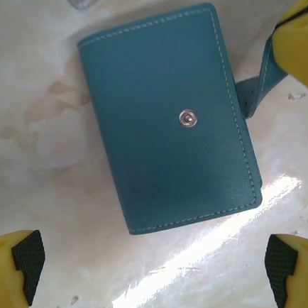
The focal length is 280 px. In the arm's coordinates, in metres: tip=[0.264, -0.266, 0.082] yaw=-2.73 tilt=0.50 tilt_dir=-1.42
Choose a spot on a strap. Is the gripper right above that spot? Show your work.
Strap: pixel (253, 92)
Spot straight below the gripper: (141, 215)
Error right in the picture ≈ 0.054 m
Error up in the picture ≈ 0.061 m
Picture right, in the arm's axes = (cos(yaw), sin(yaw)) = (cos(-2.73), sin(-2.73)) = (-0.916, -0.400)
Picture up, in the arm's axes = (-sin(yaw), cos(yaw)) = (0.400, -0.916)
Move = error right × picture right + error up × picture up = 0.054 × (-0.916, -0.400) + 0.061 × (0.400, -0.916) = (-0.025, -0.077) m
Goal = tip + move = (0.264, -0.266) + (-0.025, -0.077) = (0.239, -0.343) m
Length of the move = √((-0.025)² + (-0.077)²) = 0.081 m
Lined up (within 0.02 m)? 0.081 ≥ 0.02, so no
